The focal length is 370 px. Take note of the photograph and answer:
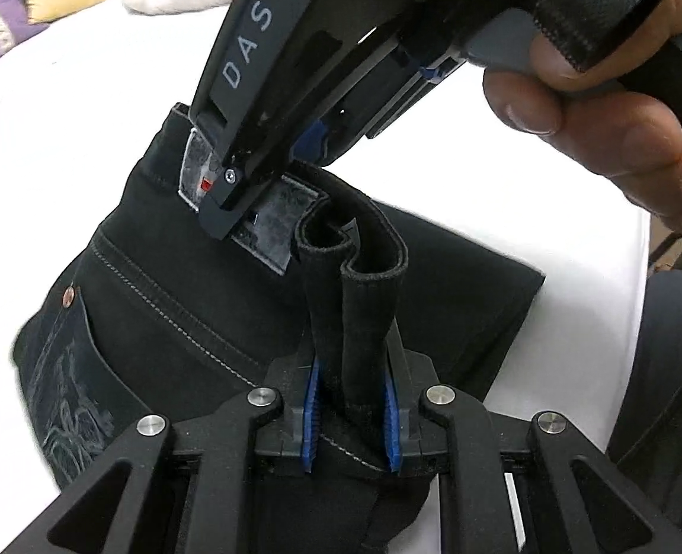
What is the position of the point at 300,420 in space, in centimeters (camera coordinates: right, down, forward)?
(-0.9, 3.2, 7.7)

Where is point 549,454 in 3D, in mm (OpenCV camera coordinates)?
(40, 36, 58)

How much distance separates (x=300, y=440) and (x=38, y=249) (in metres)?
0.425

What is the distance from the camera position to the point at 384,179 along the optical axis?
32.4cm

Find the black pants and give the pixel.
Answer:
[172, 300]

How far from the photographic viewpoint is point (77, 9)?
3.005 feet

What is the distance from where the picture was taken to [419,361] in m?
0.098

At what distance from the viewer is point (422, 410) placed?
78 mm

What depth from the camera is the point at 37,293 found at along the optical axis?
0.927ft

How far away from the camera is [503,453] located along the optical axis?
0.066 metres

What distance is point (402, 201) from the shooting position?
1.012ft

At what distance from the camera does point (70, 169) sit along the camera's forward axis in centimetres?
40.6

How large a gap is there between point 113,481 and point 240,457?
0.027 metres

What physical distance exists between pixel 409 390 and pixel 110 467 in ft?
0.223

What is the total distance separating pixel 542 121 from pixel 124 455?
0.120 meters
